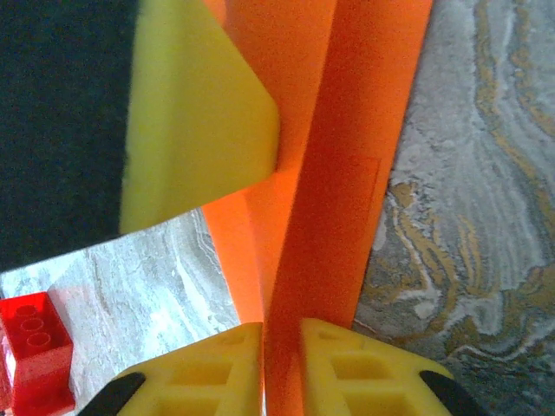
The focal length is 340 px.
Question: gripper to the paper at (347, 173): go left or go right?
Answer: right

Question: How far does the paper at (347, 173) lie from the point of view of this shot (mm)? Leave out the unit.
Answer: 82

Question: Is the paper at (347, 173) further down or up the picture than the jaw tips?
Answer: up

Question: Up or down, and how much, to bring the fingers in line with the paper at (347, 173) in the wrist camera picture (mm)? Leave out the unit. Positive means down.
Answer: -44

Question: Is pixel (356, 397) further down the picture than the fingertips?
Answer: yes

